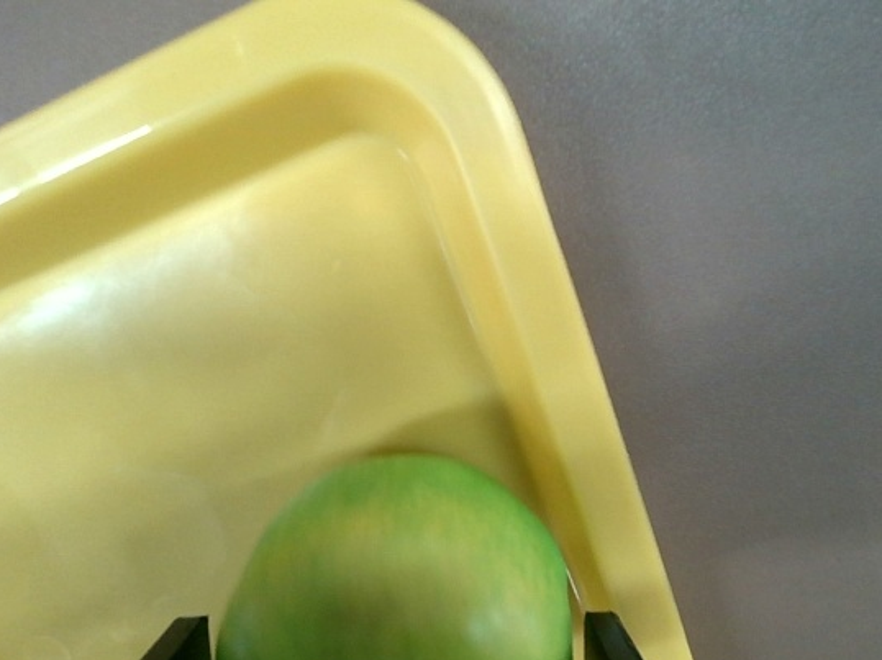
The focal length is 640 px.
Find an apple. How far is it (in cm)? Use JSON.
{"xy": [394, 642], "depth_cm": 11.5}
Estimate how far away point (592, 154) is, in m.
0.147
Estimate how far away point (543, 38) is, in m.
0.139
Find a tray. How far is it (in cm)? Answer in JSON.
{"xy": [263, 261], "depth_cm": 15.5}
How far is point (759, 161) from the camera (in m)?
0.145
